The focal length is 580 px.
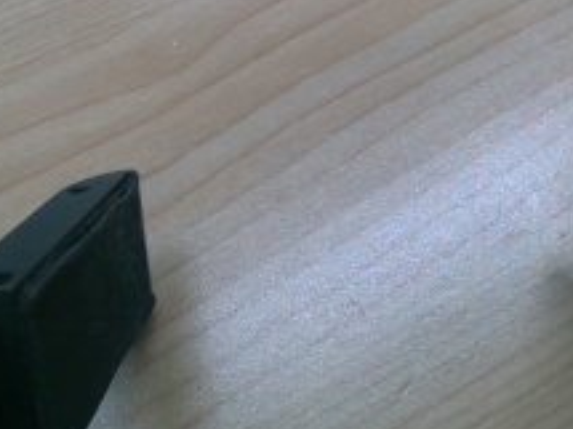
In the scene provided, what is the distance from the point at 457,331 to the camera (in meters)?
0.10

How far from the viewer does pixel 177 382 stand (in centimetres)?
10.0

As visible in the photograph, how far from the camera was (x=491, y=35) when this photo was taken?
12.7cm

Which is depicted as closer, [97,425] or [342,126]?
[97,425]

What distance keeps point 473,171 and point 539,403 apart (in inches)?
1.77

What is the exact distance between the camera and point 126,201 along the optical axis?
0.09 meters

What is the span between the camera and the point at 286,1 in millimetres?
136

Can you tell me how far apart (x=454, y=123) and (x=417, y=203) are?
2.1 centimetres

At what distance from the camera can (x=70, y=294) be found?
0.07m

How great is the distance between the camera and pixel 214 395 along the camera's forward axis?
0.10m

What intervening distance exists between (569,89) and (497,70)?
0.02 m

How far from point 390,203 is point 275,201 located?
0.073 ft

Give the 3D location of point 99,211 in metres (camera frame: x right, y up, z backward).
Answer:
(-0.025, 0.000, -0.081)

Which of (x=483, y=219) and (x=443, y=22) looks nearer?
(x=483, y=219)

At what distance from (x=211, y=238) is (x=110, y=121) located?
36mm

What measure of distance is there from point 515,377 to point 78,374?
6.8cm

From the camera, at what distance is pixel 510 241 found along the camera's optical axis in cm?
10.6

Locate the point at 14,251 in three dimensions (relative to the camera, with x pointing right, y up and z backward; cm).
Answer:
(-3.2, -0.4, -7.1)

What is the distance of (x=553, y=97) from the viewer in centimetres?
11.9

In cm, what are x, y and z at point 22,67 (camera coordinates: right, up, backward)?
(-5.8, 3.3, -13.3)
